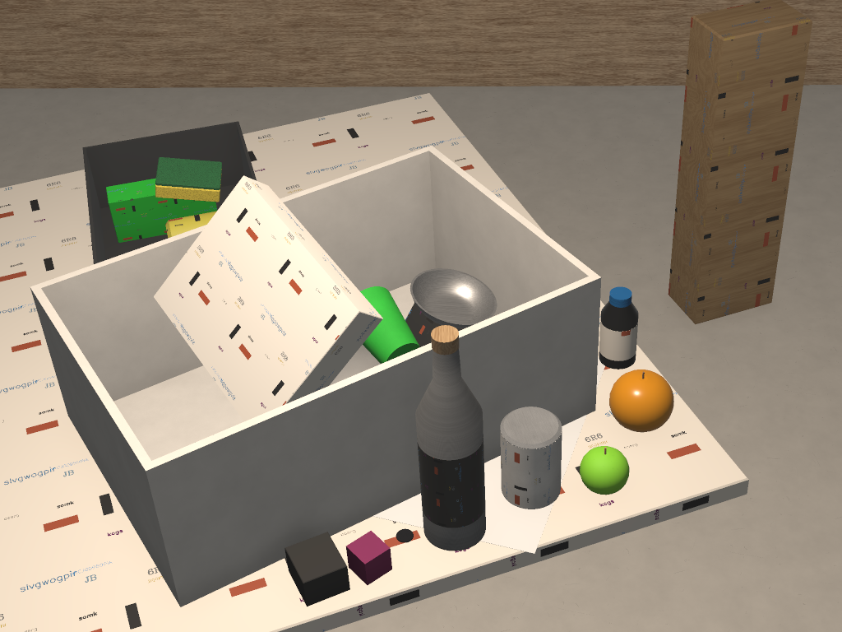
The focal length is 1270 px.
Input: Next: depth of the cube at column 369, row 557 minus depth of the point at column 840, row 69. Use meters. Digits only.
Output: -2.39
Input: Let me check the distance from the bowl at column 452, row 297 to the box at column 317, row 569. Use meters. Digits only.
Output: 0.43
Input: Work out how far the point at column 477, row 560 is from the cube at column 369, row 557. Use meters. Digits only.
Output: 0.13
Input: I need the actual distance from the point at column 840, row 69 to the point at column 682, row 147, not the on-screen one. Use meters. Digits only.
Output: 1.29
